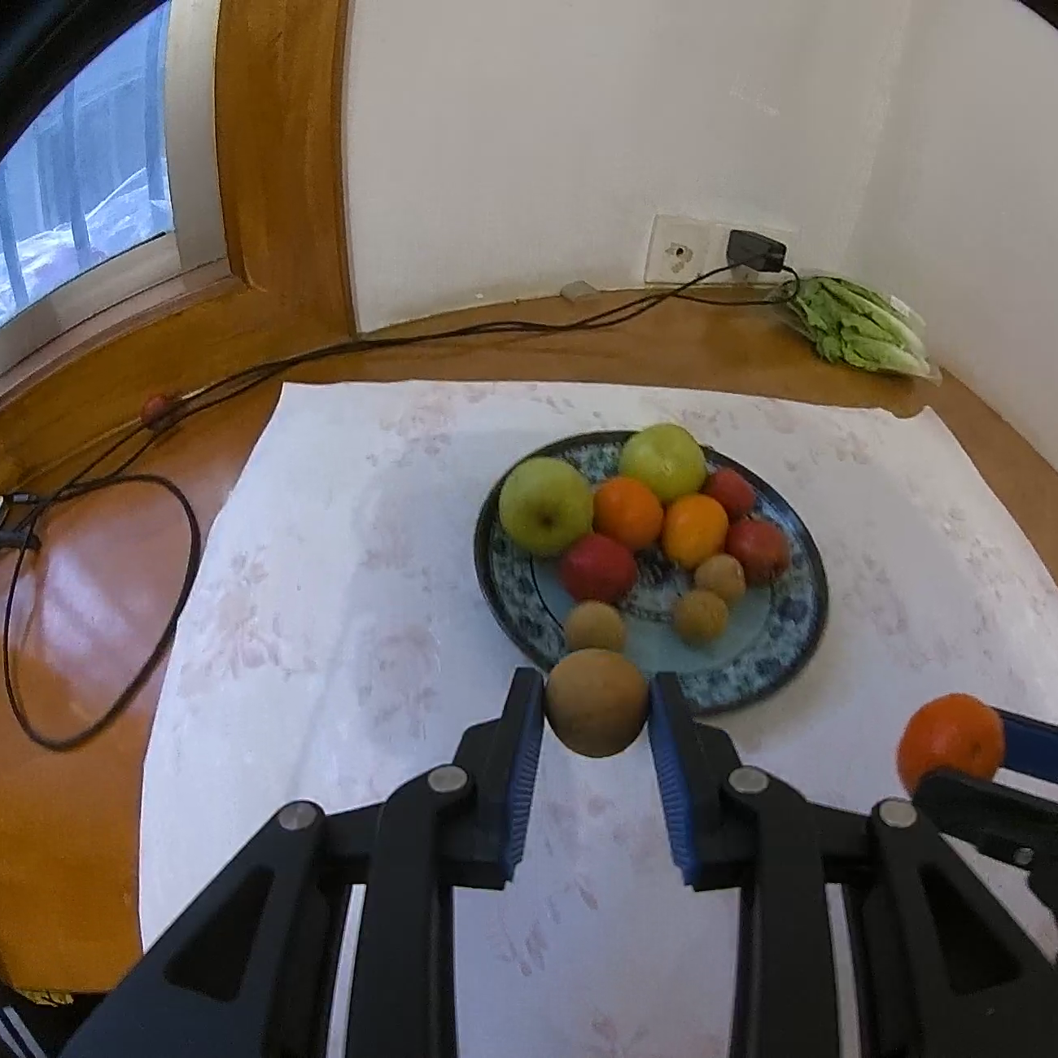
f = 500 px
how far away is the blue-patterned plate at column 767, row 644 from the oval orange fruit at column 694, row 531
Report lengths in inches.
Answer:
Roughly 2.5 in
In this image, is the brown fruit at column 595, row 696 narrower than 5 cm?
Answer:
Yes
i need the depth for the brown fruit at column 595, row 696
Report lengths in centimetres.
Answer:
Roughly 10.9 cm
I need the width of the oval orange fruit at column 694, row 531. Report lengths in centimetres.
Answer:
Roughly 3.1 cm
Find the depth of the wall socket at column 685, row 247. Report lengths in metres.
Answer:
Roughly 0.508 m
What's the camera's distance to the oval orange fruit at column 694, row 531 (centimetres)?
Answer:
Roughly 23.2 cm
